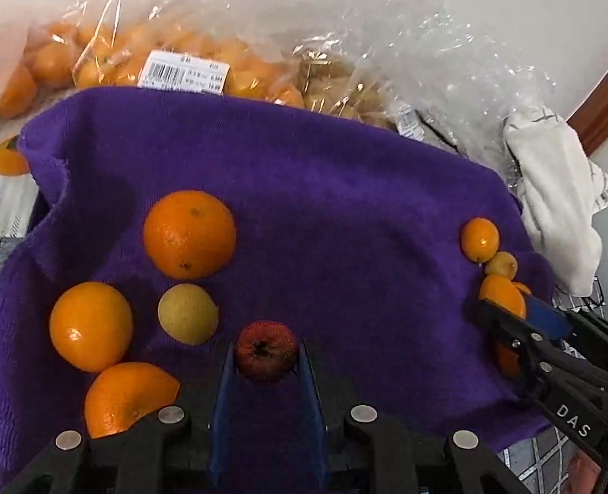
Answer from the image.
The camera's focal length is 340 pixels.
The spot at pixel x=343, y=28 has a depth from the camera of 239 millimetres.
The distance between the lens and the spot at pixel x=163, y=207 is 131 millimetres.
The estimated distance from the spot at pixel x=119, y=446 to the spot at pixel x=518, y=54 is 406 millimetres.
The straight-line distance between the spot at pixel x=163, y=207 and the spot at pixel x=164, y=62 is 122 millimetres.
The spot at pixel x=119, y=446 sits 62 millimetres from the camera.
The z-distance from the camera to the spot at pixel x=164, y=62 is 184 millimetres.
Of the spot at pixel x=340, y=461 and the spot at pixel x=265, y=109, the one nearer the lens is the spot at pixel x=340, y=461.
